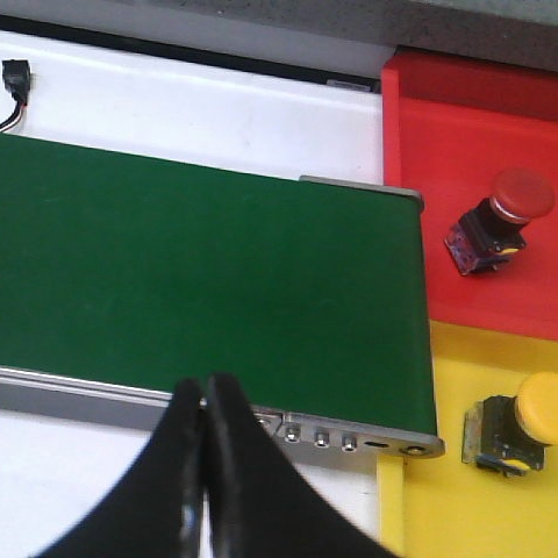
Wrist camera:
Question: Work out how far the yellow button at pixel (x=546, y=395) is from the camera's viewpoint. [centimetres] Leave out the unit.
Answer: 28.7

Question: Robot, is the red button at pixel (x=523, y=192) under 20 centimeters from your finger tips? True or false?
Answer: False.

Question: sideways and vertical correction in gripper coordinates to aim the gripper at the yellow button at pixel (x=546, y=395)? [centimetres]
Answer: right: 16.7, then down: 9.1

